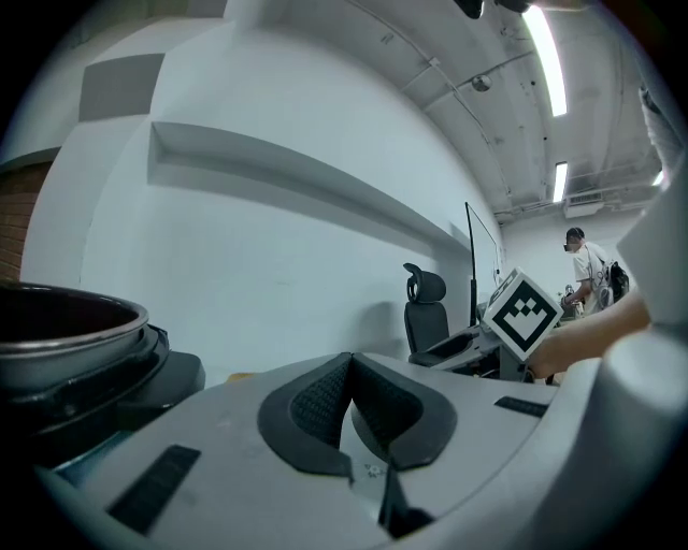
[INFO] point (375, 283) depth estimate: 32 inches
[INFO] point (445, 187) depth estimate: 45 inches
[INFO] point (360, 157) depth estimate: 24 inches
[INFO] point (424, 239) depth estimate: 44 inches
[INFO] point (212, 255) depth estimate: 17 inches
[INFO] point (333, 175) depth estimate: 23 inches
